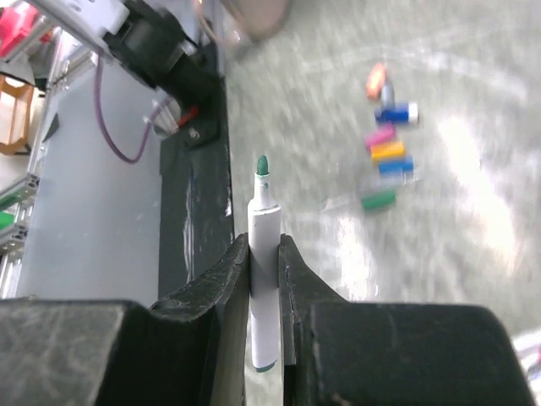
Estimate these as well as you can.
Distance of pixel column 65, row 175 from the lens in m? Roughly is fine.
0.66 m.
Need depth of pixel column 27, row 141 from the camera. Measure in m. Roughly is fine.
2.03 m.
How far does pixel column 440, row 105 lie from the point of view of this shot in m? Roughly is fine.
0.32 m.
